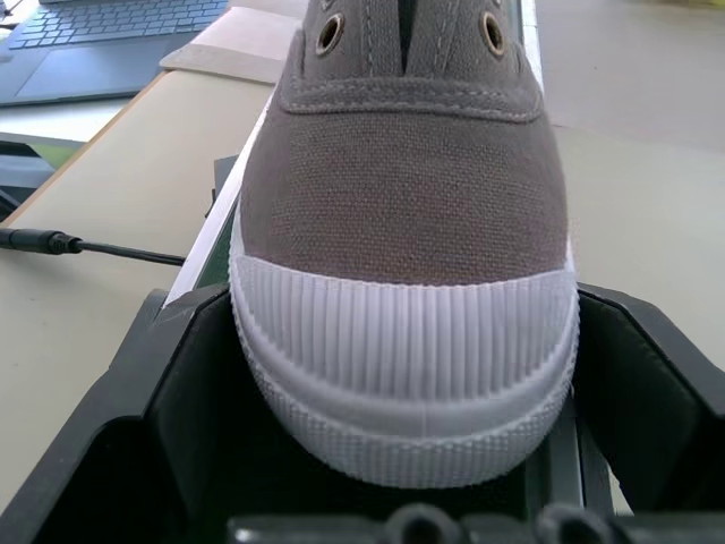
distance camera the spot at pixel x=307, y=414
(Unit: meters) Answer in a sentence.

The spot at pixel x=307, y=414 sits 0.068 meters from the camera.

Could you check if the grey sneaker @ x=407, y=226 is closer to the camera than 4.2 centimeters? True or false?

false

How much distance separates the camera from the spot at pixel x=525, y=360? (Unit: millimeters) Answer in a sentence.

Along the camera's viewing axis, the spot at pixel x=525, y=360 is 67 millimeters out.

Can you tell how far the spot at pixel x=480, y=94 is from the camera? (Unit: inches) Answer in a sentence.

The distance between the lens and the spot at pixel x=480, y=94 is 2.8 inches.

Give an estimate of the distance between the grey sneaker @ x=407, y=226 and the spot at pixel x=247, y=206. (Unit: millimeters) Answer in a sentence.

As the crow flies, the grey sneaker @ x=407, y=226 to the spot at pixel x=247, y=206 is 31 millimeters.

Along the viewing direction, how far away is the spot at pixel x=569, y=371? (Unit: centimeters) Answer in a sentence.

The distance between the lens and the spot at pixel x=569, y=371 is 7.6 centimeters.

